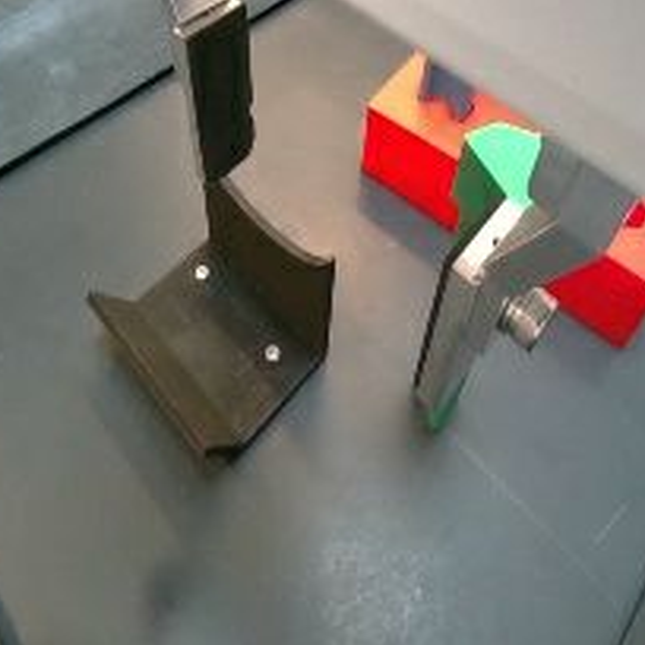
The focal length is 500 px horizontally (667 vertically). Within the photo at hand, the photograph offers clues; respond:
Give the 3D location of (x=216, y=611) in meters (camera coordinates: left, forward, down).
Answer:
(0.058, 0.262, 0.119)

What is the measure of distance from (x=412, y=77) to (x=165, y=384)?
0.917 ft

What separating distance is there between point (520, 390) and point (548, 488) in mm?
54

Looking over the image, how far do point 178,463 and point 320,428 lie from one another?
0.091 meters

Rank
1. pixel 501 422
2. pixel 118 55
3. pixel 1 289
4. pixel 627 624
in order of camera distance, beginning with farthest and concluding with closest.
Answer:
pixel 118 55 > pixel 1 289 > pixel 501 422 > pixel 627 624

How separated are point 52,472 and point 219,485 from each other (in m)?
0.104

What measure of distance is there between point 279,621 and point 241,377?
0.117 meters

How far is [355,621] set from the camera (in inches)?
10.43

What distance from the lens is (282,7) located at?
562 mm

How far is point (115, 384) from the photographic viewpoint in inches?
12.74

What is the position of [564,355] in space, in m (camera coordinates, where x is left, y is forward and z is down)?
(-0.172, 0.358, 0.018)

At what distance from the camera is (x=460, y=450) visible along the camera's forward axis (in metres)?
0.317

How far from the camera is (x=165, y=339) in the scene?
1.097 ft

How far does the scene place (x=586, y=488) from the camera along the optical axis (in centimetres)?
31.1

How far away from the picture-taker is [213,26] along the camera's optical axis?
0.467 feet

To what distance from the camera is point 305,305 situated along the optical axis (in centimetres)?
32.2

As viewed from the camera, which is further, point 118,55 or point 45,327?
point 118,55

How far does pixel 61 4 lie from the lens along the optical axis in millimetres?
541

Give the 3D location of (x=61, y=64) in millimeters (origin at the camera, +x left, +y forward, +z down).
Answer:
(263, 489, -195)

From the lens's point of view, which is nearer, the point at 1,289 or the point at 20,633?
the point at 20,633

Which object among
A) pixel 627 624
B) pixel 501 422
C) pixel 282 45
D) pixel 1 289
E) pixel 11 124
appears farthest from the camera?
pixel 282 45

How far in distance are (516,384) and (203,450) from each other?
21.4 centimetres
